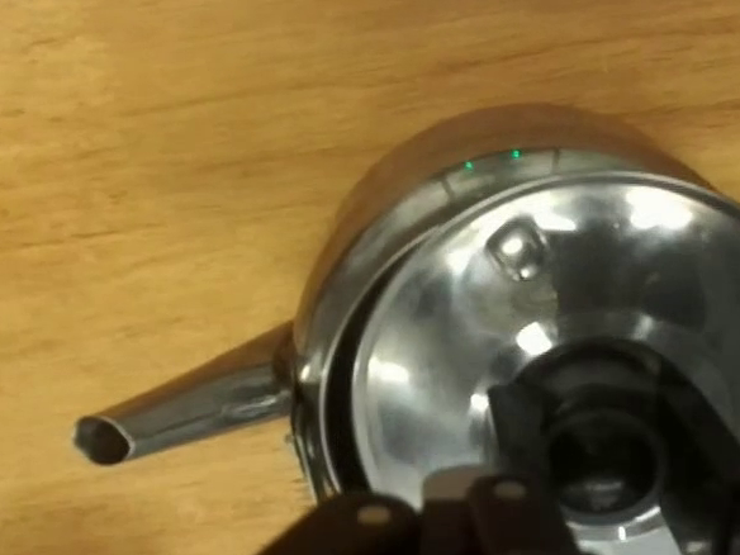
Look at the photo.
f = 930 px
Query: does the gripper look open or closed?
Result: it's hard to tell, since only the dark, blurry tips show at the bottom edge.
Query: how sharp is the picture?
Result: a bit soft and blurry
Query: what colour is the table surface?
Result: light brown, like wood
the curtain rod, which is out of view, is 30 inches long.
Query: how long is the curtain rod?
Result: 30 inches
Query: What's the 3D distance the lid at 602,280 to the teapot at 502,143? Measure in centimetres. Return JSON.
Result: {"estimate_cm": 3.2}
